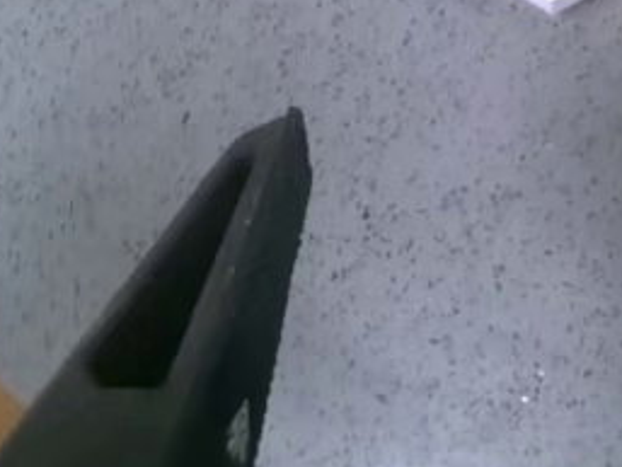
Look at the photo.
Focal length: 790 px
depth offset the spot at 204,54 relative to the spot at 514,361 ... 7.0 cm
depth at the spot at 330,250 ... 37.6 cm
est. distance the spot at 514,361 to the spot at 555,124 ... 11.0 cm
the spot at 8,194 z distance from camera ... 43.5 cm
d(the spot at 136,444, the spot at 8,194) ... 38.3 cm
which farther the spot at 555,124 or the spot at 136,444 ... The spot at 555,124
